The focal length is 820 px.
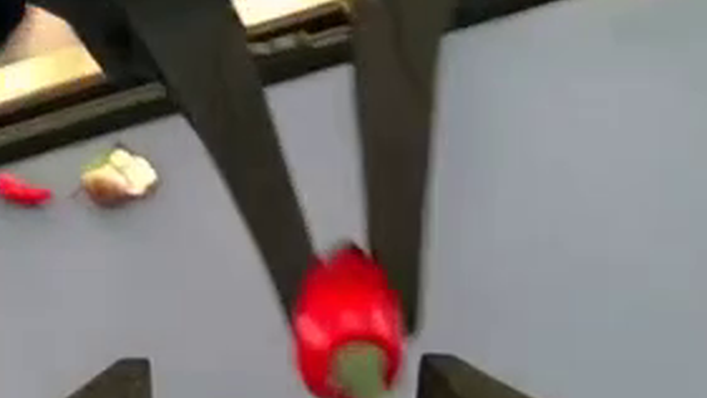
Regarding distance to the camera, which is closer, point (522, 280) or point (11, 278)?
point (522, 280)

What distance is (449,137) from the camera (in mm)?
514

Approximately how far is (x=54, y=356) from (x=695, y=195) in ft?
1.094

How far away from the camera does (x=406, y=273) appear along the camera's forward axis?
121 millimetres

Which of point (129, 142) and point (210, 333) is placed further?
point (129, 142)

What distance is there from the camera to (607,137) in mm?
486

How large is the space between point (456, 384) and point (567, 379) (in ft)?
0.887

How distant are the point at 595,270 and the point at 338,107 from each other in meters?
0.225

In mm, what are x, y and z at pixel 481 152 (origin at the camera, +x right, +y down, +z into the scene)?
(71, -26, 495)

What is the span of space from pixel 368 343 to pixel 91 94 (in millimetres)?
554

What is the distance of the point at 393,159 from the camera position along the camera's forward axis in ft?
0.398

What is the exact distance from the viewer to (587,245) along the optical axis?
416mm

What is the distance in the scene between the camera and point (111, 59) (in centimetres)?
14.9

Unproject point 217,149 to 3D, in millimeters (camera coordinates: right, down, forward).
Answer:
(-20, -7, 121)

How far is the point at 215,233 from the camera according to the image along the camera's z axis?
0.477 metres

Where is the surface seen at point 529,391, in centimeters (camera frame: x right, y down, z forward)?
(7.1, 8.0, 35.1)

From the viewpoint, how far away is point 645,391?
0.343 meters

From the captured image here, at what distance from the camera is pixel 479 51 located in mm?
594

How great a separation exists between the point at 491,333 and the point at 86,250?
24.9cm

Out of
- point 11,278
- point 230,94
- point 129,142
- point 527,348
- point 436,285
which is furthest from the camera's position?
point 129,142

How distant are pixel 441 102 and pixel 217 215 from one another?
0.543 feet

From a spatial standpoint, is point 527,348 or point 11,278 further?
point 11,278

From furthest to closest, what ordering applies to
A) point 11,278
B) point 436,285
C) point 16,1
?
point 11,278
point 436,285
point 16,1
